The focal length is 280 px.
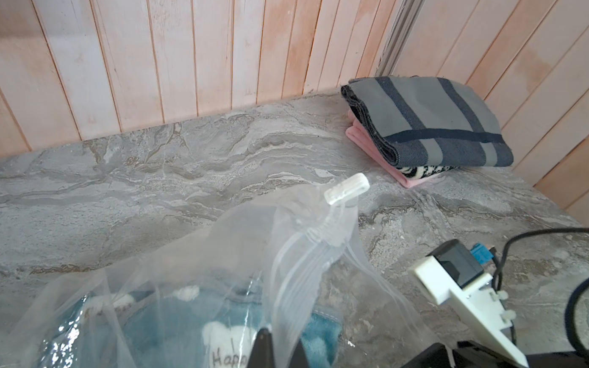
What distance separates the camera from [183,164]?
44.8cm

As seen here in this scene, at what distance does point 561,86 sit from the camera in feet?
1.877

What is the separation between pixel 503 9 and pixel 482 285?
62.4 centimetres

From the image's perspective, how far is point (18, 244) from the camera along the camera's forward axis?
0.317 m

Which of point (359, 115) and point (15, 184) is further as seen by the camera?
point (359, 115)

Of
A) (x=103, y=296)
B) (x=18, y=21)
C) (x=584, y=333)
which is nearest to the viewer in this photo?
(x=103, y=296)

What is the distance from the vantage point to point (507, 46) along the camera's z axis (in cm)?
61.7

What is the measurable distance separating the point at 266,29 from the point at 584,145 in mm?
636

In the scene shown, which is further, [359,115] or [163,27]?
[359,115]

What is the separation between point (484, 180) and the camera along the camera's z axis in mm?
598

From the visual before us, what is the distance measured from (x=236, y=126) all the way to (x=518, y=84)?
0.594 meters

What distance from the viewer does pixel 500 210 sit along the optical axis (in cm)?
54.4

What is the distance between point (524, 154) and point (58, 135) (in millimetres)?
903

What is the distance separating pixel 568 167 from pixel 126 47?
83.5 centimetres

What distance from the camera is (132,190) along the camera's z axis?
397 millimetres

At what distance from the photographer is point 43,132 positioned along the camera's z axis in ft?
1.376

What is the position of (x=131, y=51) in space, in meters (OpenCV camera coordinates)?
(-0.256, -0.195, 0.426)

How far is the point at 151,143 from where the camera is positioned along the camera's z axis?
0.463 metres

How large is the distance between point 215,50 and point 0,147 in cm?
36.1

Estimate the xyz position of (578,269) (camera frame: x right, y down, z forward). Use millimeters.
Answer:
(450, 126, 487)

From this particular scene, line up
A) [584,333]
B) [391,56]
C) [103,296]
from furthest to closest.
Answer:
[391,56]
[584,333]
[103,296]

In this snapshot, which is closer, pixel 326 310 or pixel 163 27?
pixel 326 310

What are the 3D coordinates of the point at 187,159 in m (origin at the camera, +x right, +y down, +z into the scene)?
(-0.177, -0.038, 0.458)
